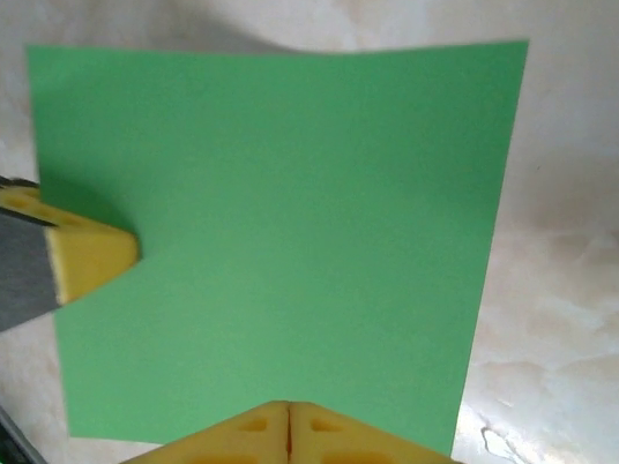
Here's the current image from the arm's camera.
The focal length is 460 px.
**whats closer to the camera the spot at (95, 301) or the spot at (377, 297)**
the spot at (377, 297)

**how far away is the spot at (14, 341) from the camera in this shot**
16.2 in

**Camera distance of the spot at (484, 35)?**
5.5 in

**Depth of the spot at (43, 279) from the viewer?**
7.0 in

**Give the depth of the spot at (412, 272) relative to the camera.**
6.2 in

**How far off is the spot at (135, 20) from whoever took this picture?**
9.9 in

